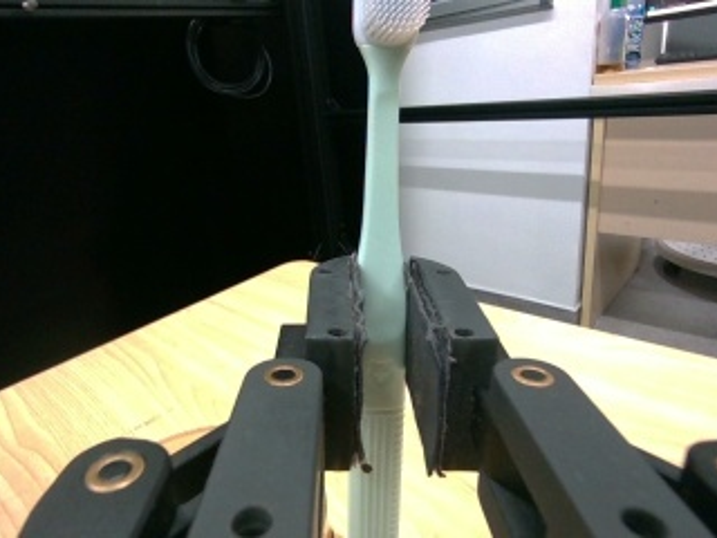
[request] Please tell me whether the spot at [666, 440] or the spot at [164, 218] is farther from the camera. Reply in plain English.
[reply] The spot at [164, 218], by depth.
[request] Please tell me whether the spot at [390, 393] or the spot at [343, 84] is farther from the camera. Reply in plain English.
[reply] The spot at [343, 84], by depth.
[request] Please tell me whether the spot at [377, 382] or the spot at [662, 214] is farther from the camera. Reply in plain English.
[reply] The spot at [662, 214], by depth.
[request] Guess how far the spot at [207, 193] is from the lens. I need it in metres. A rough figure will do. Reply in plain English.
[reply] Maybe 1.4 m.
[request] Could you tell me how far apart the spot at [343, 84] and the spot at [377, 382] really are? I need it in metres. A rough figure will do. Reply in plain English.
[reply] Straight line: 1.5 m.
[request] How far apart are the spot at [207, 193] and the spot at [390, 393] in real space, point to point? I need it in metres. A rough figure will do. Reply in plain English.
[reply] Roughly 1.4 m.
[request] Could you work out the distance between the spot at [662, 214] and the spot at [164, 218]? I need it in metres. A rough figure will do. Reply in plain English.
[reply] 1.3 m
